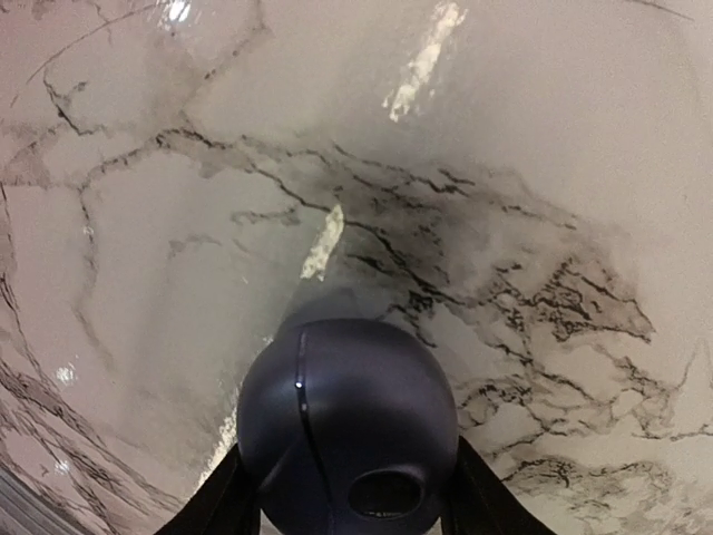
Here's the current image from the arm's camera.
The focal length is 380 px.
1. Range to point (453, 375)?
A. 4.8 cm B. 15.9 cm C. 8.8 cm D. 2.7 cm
C
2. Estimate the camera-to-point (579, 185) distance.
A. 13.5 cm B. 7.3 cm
B
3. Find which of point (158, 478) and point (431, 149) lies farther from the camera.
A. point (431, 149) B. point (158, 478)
B
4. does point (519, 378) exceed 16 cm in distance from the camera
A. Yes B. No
B
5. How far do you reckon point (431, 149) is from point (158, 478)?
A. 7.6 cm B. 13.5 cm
B
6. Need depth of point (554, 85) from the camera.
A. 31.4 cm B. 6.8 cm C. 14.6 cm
B
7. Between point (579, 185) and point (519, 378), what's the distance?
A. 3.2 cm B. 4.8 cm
B
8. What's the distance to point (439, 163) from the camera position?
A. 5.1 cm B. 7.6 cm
B
